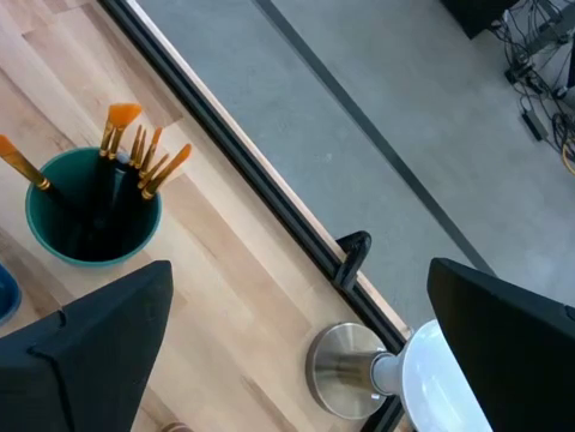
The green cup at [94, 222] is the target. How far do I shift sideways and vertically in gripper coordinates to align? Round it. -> left: 6 in, then down: 3 in
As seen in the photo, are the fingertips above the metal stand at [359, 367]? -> yes
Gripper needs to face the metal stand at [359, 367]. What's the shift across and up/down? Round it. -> right: 3 in, then down: 9 in
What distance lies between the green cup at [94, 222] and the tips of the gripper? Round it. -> ~11 in
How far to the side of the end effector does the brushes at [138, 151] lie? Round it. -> left: 4 in
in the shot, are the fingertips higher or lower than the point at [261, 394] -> higher
